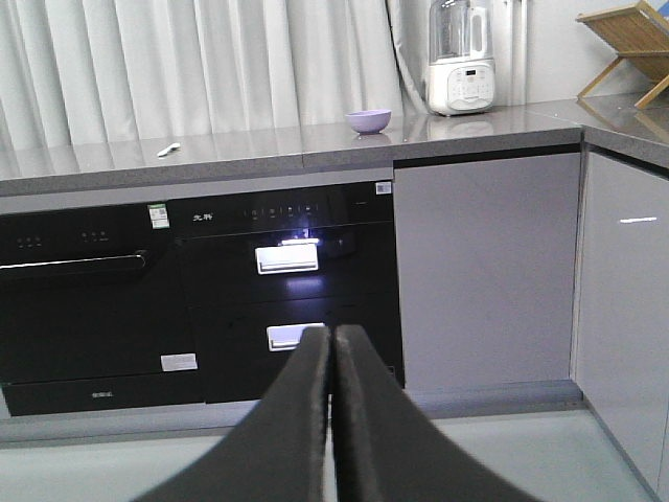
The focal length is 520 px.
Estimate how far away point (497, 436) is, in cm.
147.1
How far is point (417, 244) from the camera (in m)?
1.391
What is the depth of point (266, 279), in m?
1.437
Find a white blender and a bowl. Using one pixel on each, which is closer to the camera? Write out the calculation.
White blender: at (461, 72), depth ≈ 165.1 cm
Bowl: at (368, 120), depth ≈ 147.4 cm
Compare the depths: 147.4 < 165.1
Closer to the camera: bowl
